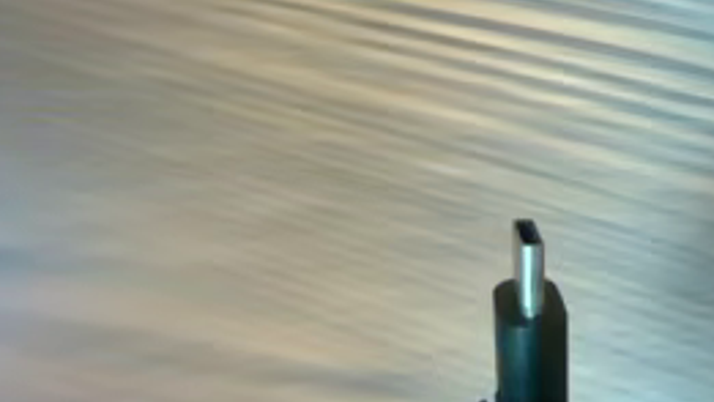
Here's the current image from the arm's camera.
the spot at <690, 4> or the spot at <250, 242> nearer camera = spot at <690, 4>
the spot at <274, 392> camera depth (metres) = 0.199
the spot at <244, 45> → the spot at <690, 4> length (metres) = 0.089
3D dist the spot at <288, 56> to the spot at <299, 228> (metres) = 0.034
3D dist the spot at <274, 392> to the spot at <250, 242> (metres) = 0.033
viewer distance to the spot at <192, 304> (metres) = 0.205
measured depth of the spot at <299, 228> (metres) = 0.184
the spot at <244, 45> depth (from camera) (metres) = 0.180
